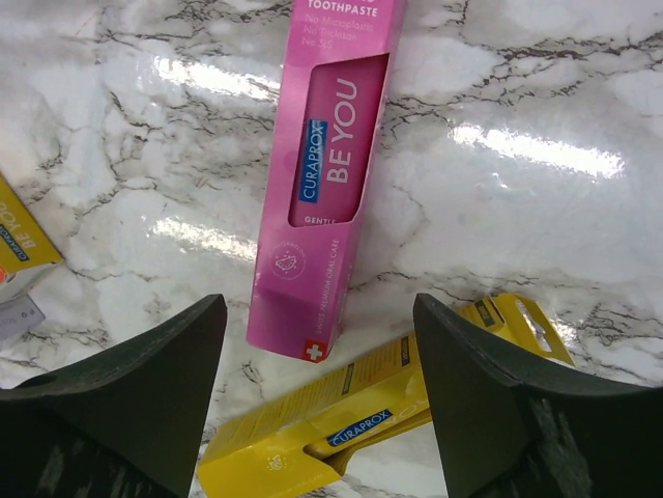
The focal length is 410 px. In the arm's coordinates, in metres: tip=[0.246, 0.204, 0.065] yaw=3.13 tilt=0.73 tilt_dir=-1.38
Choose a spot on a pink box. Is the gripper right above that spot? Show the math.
Pink box: pixel (342, 42)
Where the gripper would land: (327, 292)
Offset right in the image ≈ 0.008 m
Offset up in the image ≈ 0.094 m
Image right, in the arm's axes = (cos(yaw), sin(yaw)) = (cos(3.13), sin(3.13)) = (-1.000, 0.012)
Image up, in the arm's axes = (-sin(yaw), cos(yaw)) = (-0.012, -1.000)
Move = offset right × image right + offset up × image up = 0.008 × (-1.000, 0.012) + 0.094 × (-0.012, -1.000) = (-0.009, -0.094) m
Target = tip + move = (0.246, 0.204) + (-0.009, -0.094) = (0.237, 0.110) m
Length of the move = √((-0.009)² + (-0.094)²) = 0.094 m
Lined up (within 0.02 m)? 0.094 ≥ 0.02, so no
